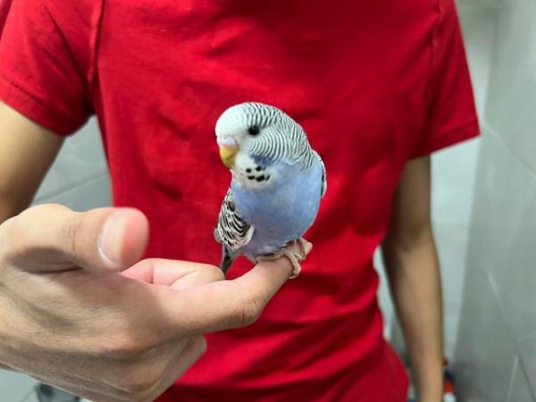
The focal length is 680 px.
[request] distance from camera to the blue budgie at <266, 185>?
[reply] Around 0.386m.
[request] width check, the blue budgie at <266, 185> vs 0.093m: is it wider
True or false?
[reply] False.
